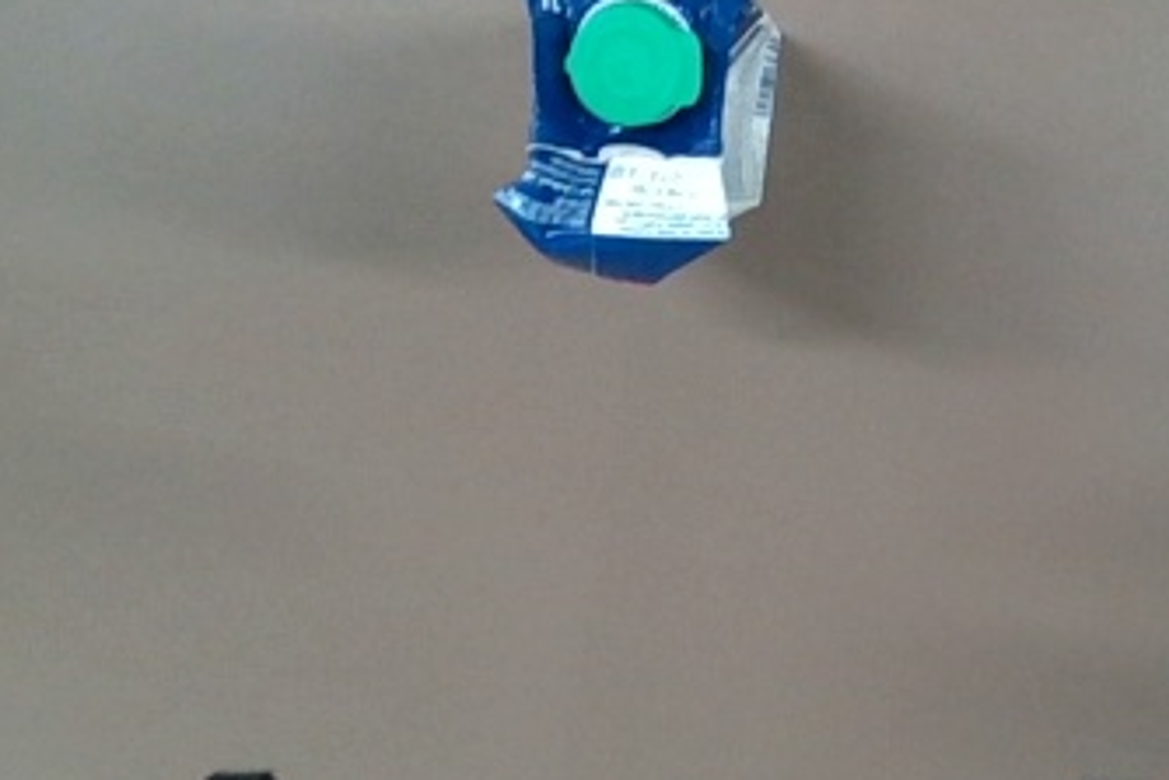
Let's figure out how wide the green cap is.
Answer: 3 cm
Depth to the green cap, please.
Answer: 34 cm
